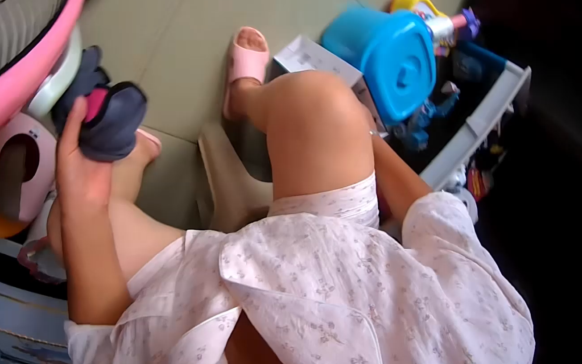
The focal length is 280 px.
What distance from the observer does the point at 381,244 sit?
0.22 metres

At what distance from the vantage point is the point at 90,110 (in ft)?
0.75

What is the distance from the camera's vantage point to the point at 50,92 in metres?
0.16

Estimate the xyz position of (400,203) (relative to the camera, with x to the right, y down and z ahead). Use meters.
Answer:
(0.172, 0.038, 0.407)

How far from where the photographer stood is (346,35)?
606mm

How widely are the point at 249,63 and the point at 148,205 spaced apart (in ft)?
1.99

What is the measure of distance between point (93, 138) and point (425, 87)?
0.74m

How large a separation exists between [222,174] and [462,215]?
0.48 meters

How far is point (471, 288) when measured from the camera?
0.16 meters

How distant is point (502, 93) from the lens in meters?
0.66

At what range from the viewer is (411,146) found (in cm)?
106.5

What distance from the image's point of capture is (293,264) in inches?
8.59

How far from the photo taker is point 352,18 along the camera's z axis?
573mm

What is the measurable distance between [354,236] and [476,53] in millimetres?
1028

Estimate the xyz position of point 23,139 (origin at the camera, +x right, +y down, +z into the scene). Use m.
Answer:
(-0.618, -0.072, 0.404)

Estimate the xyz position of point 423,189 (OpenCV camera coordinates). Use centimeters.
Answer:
(21.0, 1.7, 40.0)

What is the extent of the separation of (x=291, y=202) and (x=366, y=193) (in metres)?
0.10
